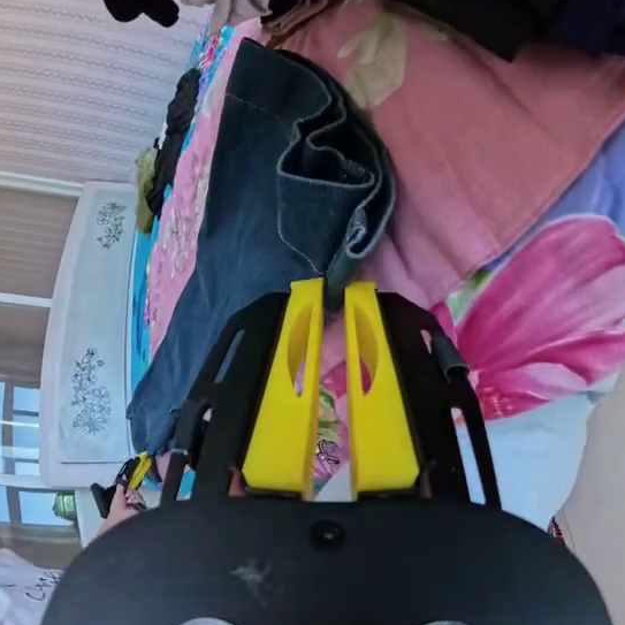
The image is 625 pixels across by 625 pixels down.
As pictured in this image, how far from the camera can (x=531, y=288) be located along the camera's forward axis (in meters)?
0.13

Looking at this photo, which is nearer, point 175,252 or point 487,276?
point 487,276

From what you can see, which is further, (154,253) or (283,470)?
(154,253)

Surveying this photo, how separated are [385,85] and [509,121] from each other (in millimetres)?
103

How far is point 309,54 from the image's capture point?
277 millimetres

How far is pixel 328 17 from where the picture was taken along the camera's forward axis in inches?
9.75

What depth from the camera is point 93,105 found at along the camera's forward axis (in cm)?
154.4

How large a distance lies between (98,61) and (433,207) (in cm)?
227.5

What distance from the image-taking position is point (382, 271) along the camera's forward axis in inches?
7.75

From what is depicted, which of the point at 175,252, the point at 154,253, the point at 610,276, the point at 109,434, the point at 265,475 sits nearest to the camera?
the point at 265,475

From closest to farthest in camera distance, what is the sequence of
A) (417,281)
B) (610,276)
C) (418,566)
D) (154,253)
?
(418,566), (610,276), (417,281), (154,253)

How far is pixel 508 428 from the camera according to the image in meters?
0.18

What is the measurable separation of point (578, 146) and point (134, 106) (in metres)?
2.38

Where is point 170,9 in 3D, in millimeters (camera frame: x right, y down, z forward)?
(-180, -357, 259)

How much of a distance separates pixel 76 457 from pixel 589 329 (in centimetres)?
183.5

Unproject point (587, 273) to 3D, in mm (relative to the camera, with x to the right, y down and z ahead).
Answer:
(131, -16, 119)

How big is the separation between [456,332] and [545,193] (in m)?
0.09

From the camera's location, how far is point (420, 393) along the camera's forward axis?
0.08m

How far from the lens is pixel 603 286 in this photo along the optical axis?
118mm

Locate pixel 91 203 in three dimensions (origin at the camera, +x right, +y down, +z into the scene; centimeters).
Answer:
(-159.9, -74.2, 192.2)

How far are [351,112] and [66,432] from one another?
179.4 centimetres

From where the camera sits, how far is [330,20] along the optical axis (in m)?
0.24

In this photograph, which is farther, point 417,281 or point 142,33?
point 142,33
